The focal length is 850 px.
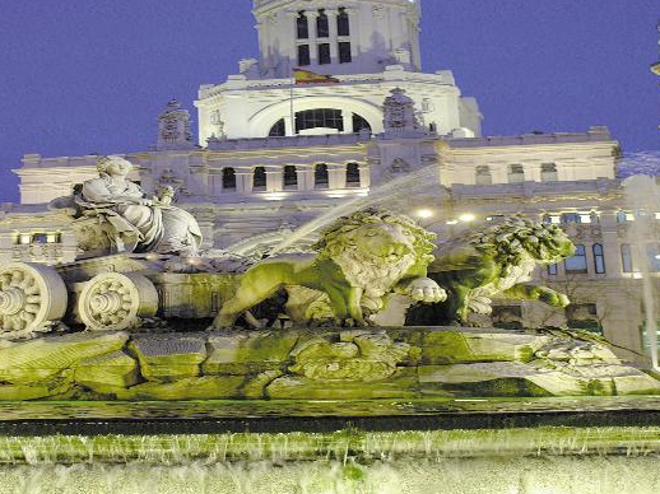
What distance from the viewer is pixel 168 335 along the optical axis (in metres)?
10.3

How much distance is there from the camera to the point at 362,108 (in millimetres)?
73128

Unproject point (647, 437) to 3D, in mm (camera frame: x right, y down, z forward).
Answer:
(2420, 1449, 6572)

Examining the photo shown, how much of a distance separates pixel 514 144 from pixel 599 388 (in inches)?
2216

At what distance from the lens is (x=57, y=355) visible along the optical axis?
32.8ft

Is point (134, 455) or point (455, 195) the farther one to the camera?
point (455, 195)

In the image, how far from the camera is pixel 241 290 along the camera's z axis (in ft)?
36.2

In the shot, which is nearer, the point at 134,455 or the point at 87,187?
the point at 134,455

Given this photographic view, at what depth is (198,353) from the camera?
391 inches

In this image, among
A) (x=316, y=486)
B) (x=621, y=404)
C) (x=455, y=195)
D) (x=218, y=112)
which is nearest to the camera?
(x=316, y=486)

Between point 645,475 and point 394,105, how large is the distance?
185ft

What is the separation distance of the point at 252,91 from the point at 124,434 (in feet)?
227

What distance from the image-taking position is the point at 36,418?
6857 millimetres

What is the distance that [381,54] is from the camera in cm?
7932

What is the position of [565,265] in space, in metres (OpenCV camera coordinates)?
(15.99, 1.25, 58.38)

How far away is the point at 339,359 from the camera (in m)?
9.64

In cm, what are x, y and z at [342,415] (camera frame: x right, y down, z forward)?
(9, 133, 674)

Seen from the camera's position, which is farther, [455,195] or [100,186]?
[455,195]

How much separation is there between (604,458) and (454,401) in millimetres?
2413

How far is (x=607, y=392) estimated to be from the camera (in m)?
9.70

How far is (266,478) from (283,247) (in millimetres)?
11268

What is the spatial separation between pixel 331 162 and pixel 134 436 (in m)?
56.3

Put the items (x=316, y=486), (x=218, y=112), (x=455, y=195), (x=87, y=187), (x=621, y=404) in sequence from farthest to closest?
1. (x=218, y=112)
2. (x=455, y=195)
3. (x=87, y=187)
4. (x=621, y=404)
5. (x=316, y=486)
